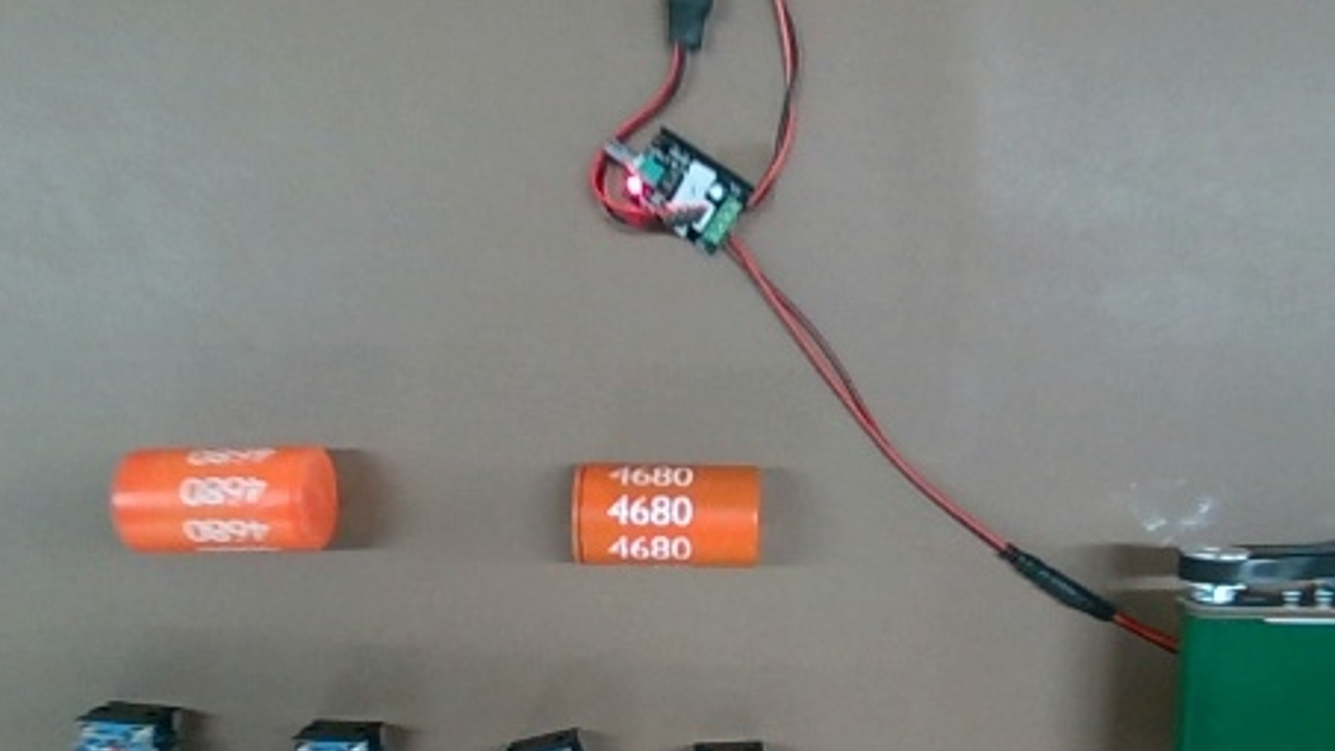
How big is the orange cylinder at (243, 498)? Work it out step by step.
Actual size ≈ 9.0 cm
Edges: (113, 501), (336, 497)
Size in the image = √((336 − 113)² + (501 − 497)²) = 223 px
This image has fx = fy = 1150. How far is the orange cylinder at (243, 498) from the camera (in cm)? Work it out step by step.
Distance = focal length × actual size ÷ size in the image = 1150 × 9.0 ÷ 223 = 46.4 cm
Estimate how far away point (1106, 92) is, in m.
0.50
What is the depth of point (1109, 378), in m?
0.52
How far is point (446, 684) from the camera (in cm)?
54.0
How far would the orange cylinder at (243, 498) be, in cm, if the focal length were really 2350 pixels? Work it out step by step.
Distance = focal length × actual size ÷ size in the image = 2350 × 9.0 ÷ 223 = 94.8 cm
